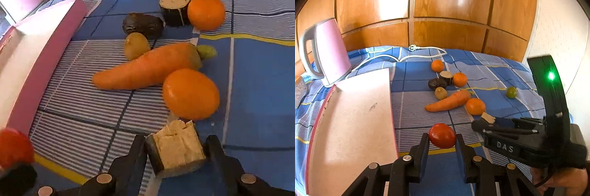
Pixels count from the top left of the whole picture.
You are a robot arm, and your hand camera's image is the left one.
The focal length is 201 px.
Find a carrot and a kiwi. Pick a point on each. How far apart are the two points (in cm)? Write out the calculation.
Carrot: pixel (147, 66), depth ≈ 15.0 cm
Kiwi: pixel (137, 46), depth ≈ 17.2 cm
Offset across the image ≈ 2.4 cm
Depth offset = 17.2 - 15.0 = 2.2 cm
Distance = √(offset across the image² + depth offset²) = √(2.4² + 2.2²) = 3.3 cm
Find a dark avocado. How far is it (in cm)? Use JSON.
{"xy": [143, 24], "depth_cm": 18.3}
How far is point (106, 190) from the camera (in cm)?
6.9
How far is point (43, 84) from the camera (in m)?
0.179
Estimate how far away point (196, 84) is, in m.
0.127
